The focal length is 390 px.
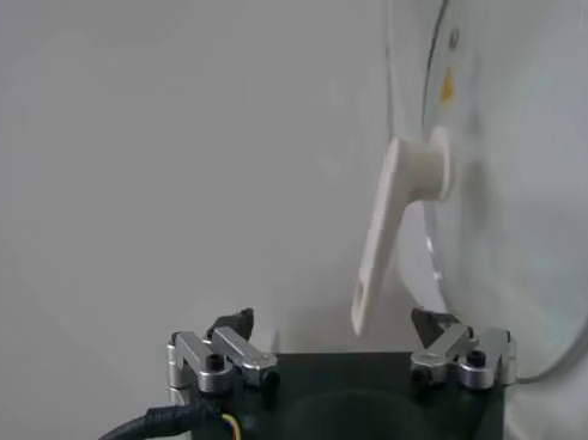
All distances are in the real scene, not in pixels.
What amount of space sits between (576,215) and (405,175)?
109mm

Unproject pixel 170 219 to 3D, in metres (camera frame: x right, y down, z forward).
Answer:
(-0.194, -0.001, 0.632)

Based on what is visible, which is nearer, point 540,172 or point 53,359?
point 540,172

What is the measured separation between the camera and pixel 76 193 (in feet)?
2.07

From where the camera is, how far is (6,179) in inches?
24.77

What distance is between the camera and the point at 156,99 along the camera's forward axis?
61.3 centimetres

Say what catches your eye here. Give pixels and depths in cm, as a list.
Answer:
- handle (386,226): 27.2 cm

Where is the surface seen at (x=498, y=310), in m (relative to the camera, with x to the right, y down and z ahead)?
(0.144, 0.063, 0.268)

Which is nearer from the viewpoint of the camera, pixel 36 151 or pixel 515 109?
pixel 515 109

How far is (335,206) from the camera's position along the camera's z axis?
0.62 metres

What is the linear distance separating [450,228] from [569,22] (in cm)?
20.4

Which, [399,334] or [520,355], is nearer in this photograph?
[520,355]

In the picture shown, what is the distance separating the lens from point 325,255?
63.4cm

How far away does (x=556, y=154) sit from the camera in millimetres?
197

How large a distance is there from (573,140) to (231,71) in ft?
1.69

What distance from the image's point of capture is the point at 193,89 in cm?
61.0

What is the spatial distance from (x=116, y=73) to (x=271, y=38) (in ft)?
0.79

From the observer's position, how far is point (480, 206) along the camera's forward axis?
29.3 cm
